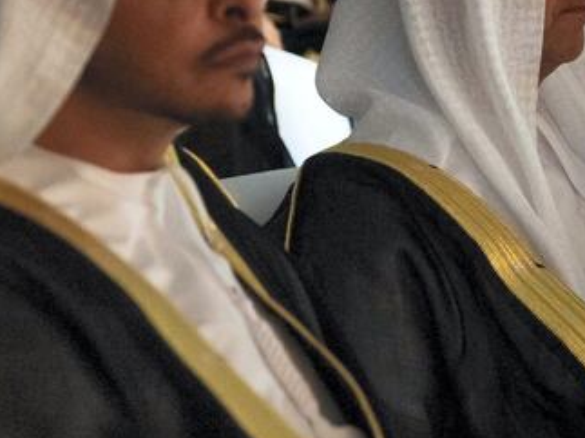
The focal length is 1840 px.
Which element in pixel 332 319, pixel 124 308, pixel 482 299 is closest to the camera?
pixel 124 308

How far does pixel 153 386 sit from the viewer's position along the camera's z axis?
1.52m

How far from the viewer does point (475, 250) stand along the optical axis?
2.12 metres

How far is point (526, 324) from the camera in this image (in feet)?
6.94

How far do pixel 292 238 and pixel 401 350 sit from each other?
19 cm

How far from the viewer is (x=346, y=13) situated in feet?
7.71

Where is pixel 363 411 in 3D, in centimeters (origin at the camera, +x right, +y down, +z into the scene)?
(6, 18, 169)

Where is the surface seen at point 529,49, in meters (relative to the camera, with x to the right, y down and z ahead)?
(0.29, -0.21, 2.27)

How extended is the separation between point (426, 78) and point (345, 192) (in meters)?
0.20

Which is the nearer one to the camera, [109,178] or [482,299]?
[109,178]

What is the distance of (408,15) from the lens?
2.26 m

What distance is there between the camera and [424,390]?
2.07 meters

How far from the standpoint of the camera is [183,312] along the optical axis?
5.24 feet

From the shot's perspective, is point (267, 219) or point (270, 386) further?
point (267, 219)

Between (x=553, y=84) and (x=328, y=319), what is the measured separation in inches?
31.9

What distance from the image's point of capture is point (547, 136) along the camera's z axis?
2.44 meters

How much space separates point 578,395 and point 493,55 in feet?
1.41

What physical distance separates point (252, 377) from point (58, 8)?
1.18 feet

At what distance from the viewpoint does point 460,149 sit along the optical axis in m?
2.25

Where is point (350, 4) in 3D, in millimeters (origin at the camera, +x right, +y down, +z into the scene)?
(74, -274, 2354)

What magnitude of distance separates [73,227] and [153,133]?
0.14 m

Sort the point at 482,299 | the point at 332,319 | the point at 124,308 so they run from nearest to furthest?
the point at 124,308, the point at 332,319, the point at 482,299

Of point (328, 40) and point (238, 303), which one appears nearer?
point (238, 303)
